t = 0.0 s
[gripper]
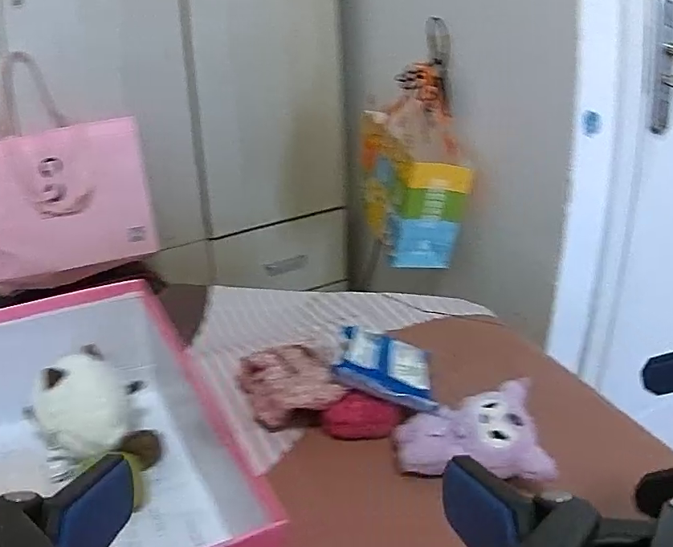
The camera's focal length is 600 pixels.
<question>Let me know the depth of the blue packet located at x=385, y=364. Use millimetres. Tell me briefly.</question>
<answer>477 mm from the camera.</answer>
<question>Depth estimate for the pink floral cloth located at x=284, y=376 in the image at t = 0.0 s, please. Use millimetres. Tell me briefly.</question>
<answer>Around 465 mm.</answer>
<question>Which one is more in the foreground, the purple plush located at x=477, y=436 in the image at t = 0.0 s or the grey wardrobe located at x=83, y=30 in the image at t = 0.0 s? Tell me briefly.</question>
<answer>It's the purple plush.</answer>
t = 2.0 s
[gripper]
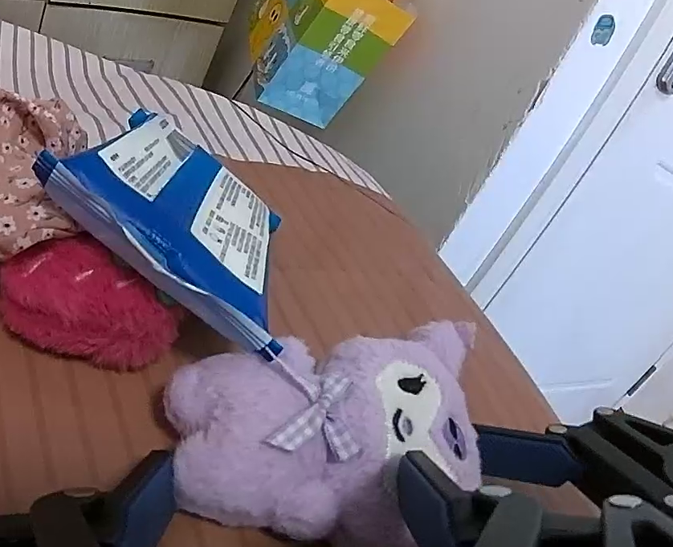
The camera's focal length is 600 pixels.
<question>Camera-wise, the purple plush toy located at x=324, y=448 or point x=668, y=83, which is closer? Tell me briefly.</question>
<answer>That would be the purple plush toy located at x=324, y=448.</answer>
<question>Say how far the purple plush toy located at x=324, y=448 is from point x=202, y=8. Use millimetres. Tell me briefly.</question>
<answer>Around 1022 mm.</answer>
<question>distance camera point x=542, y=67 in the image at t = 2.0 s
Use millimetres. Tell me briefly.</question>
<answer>Roughly 570 mm from the viewpoint.</answer>
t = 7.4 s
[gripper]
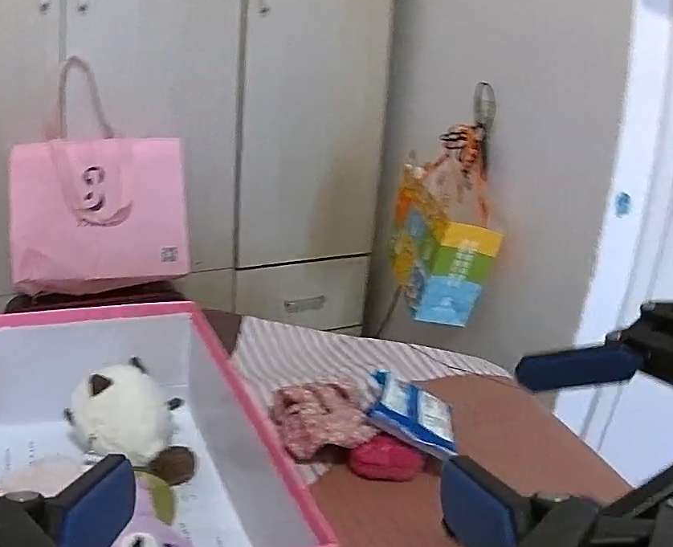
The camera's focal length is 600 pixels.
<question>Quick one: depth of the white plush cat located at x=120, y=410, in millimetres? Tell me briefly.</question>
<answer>Roughly 411 mm from the viewpoint.</answer>
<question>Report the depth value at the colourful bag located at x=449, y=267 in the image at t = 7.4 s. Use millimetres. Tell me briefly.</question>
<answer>Roughly 1005 mm from the viewpoint.</answer>
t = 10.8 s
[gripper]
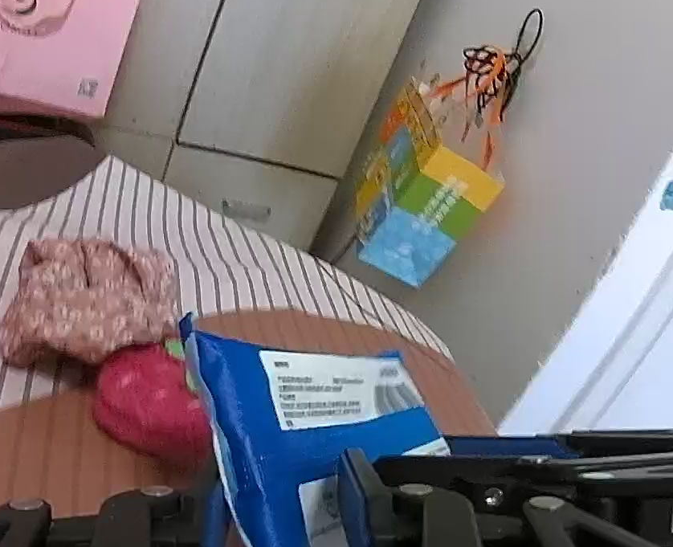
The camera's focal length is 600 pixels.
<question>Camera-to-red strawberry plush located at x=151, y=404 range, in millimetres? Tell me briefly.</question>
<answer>Maybe 220 mm.</answer>
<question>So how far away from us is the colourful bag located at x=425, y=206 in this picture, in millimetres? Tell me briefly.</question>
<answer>Estimated at 760 mm.</answer>
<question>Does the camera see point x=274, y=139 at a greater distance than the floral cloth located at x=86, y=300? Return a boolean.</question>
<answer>true</answer>
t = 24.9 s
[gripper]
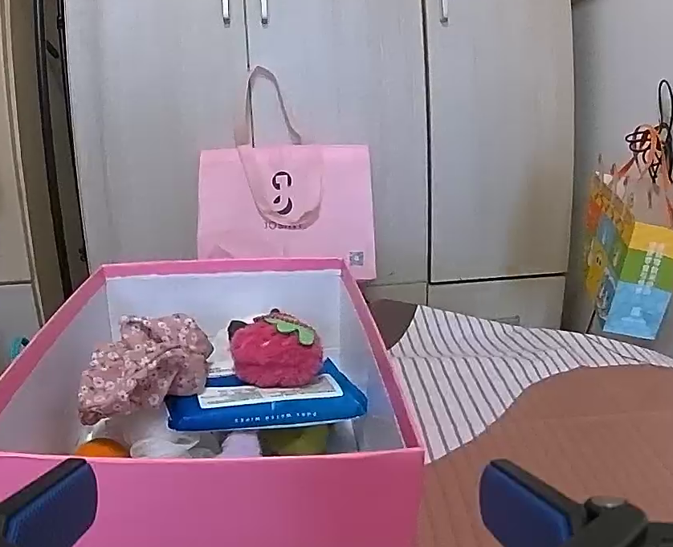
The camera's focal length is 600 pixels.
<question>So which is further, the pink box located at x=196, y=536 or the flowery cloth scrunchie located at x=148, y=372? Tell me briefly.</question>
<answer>The flowery cloth scrunchie is deeper.</answer>
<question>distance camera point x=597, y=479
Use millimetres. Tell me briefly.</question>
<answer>That's 371 mm.</answer>
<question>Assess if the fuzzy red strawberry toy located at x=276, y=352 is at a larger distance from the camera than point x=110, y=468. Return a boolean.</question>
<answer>true</answer>
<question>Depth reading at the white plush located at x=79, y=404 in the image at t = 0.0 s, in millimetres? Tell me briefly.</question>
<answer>I'd say 391 mm.</answer>
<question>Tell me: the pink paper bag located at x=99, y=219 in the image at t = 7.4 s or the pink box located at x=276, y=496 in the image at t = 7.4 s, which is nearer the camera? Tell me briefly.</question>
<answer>Pretty sure it's the pink box.</answer>
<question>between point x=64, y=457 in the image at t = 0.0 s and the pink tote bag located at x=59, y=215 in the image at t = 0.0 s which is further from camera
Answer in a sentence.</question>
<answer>The farther one is the pink tote bag located at x=59, y=215 in the image at t = 0.0 s.</answer>
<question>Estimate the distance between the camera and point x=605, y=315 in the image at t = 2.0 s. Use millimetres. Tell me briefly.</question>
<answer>I'd estimate 989 mm.</answer>
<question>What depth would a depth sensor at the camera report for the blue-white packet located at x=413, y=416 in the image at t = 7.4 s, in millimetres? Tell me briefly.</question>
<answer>About 485 mm from the camera.</answer>
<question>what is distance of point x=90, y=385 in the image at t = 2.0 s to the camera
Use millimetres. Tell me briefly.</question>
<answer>I'd say 170 mm.</answer>
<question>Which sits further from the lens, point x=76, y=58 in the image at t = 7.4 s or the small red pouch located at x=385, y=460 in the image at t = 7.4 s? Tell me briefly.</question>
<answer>I think point x=76, y=58 in the image at t = 7.4 s.</answer>
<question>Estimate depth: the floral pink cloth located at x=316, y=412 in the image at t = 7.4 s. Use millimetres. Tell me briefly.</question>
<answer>I'd estimate 483 mm.</answer>
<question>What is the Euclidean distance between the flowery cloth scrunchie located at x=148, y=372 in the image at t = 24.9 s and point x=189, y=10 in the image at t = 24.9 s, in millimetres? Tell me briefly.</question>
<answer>~936 mm</answer>
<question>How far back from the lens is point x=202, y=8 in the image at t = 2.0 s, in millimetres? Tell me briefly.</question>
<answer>It's 997 mm away.</answer>
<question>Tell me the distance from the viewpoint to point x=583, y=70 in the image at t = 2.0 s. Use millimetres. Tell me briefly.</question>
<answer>Its depth is about 569 mm.</answer>
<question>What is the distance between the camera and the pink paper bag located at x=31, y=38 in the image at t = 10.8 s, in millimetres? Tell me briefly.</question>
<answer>715 mm from the camera.</answer>
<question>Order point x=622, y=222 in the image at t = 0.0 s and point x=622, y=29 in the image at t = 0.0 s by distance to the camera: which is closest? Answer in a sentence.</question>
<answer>Pretty sure it's point x=622, y=29 in the image at t = 0.0 s.</answer>
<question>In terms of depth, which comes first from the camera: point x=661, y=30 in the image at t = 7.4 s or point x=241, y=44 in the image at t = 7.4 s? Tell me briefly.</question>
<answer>That's point x=661, y=30 in the image at t = 7.4 s.</answer>
